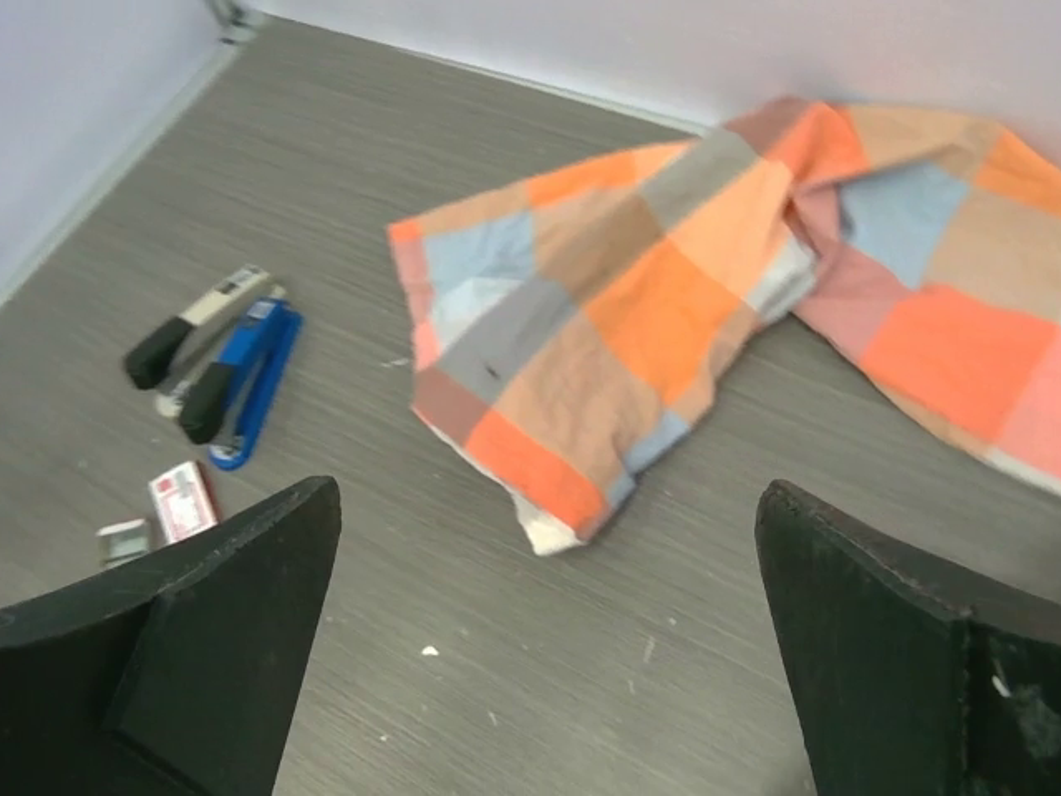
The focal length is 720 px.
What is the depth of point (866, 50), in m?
0.548
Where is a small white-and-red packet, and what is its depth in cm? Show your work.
Location: (181, 498)
Edges: (157, 510), (209, 492)
Size in pixels = √((209 − 157)² + (510 − 492)²) = 55 px
Actual size ≈ 4.5 cm
Depth = focal length × actual size ÷ size in pixels = 720 × 4.5 ÷ 55 = 58.9 cm
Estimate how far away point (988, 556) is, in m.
0.474
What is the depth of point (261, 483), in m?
0.585
